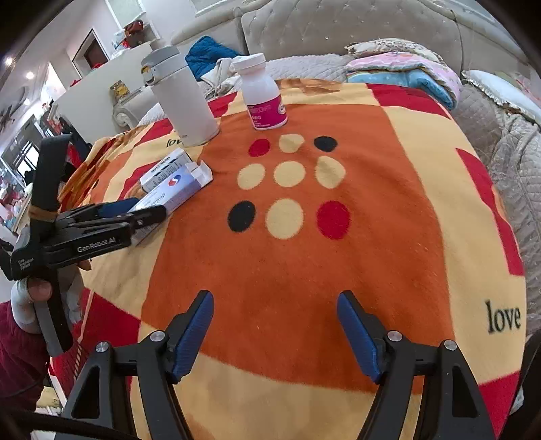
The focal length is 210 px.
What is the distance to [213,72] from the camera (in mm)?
958

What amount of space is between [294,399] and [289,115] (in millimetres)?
322

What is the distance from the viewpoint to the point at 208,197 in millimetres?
211

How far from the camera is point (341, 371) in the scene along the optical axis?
101 mm

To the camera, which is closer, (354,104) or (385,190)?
(385,190)

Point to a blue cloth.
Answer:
(206, 54)

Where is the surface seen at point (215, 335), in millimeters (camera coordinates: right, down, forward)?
(-41, 69, 136)

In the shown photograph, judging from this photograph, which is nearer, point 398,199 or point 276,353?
point 276,353

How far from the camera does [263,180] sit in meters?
0.20

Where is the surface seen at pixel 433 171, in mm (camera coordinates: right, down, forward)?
(157, -67, 150)

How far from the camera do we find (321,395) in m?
0.10

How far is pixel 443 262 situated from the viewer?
0.362 ft

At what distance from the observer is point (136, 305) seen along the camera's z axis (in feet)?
0.55

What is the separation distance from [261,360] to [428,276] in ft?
0.41

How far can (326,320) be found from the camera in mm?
121

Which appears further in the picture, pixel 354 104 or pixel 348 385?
pixel 354 104

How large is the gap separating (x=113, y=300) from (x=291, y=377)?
208 mm

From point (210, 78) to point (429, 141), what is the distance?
1320 mm
